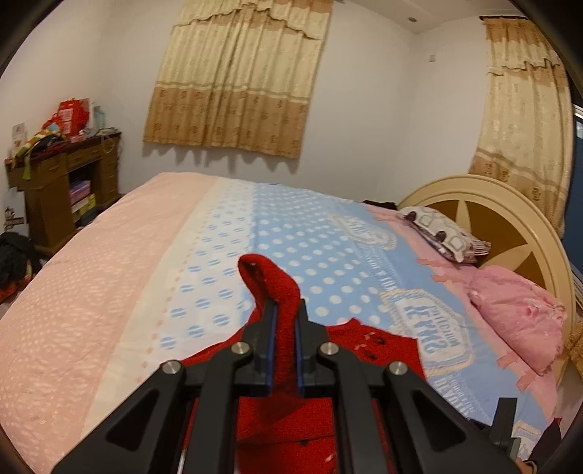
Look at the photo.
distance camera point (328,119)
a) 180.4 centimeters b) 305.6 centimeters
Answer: a) 180.4 centimeters
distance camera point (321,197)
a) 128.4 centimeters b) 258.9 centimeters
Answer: a) 128.4 centimeters
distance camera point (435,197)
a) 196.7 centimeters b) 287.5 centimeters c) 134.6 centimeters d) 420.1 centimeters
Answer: c) 134.6 centimeters
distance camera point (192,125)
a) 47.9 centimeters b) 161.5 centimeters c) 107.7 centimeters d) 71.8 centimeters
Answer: b) 161.5 centimeters
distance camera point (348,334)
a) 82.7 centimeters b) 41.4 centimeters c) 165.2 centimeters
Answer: b) 41.4 centimeters
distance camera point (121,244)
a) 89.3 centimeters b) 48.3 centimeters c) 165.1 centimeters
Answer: b) 48.3 centimeters
